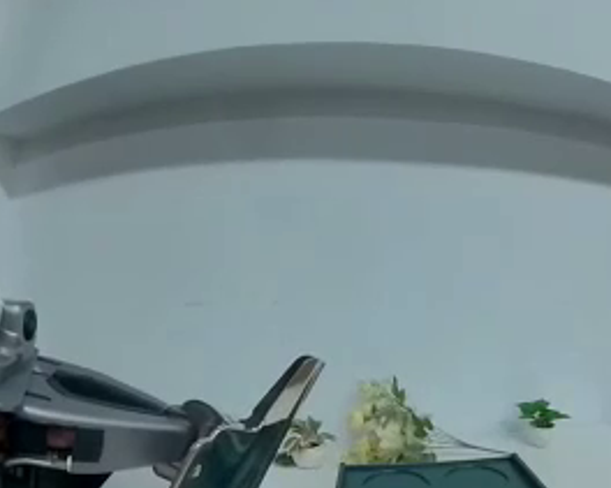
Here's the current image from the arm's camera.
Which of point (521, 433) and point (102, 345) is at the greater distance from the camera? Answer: Point (102, 345).
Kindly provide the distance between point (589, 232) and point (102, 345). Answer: About 111.2 centimeters.
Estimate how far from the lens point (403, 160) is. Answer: About 70.3 centimeters.
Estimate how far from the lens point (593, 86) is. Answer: About 52.5 centimeters.
